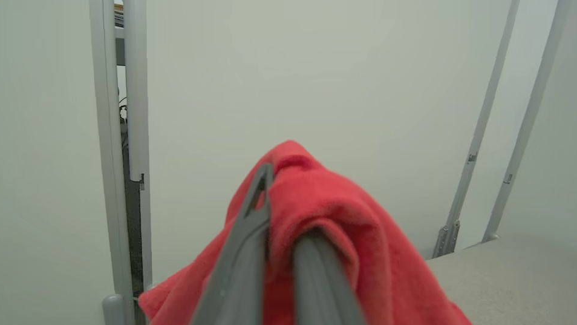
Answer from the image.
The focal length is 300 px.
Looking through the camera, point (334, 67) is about 64.9 centimetres away.
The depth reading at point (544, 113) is 89.5 centimetres.
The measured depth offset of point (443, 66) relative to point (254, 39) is 27.4 centimetres.
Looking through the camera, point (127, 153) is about 52.4 centimetres away.
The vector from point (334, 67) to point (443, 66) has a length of 37.1 centimetres.
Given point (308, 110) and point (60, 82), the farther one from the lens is point (308, 110).
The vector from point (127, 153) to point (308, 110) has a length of 37.4 centimetres.
